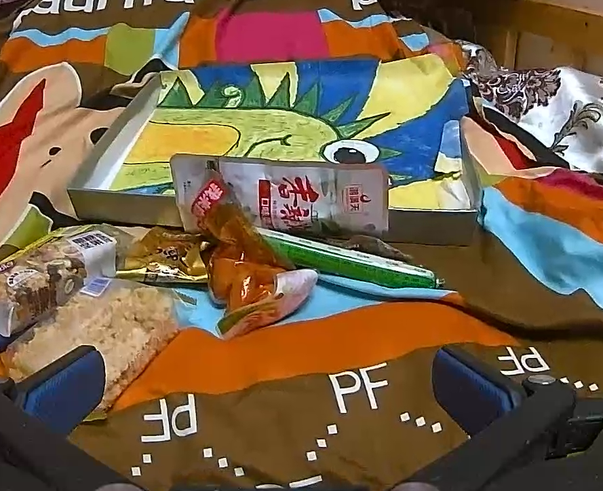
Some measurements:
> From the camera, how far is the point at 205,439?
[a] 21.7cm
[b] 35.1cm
a
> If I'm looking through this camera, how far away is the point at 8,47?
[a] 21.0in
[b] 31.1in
a
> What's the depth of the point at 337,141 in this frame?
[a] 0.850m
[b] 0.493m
b
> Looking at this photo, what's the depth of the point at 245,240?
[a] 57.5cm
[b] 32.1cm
b
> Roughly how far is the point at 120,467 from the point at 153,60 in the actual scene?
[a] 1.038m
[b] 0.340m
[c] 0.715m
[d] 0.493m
d
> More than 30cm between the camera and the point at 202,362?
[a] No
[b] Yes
a
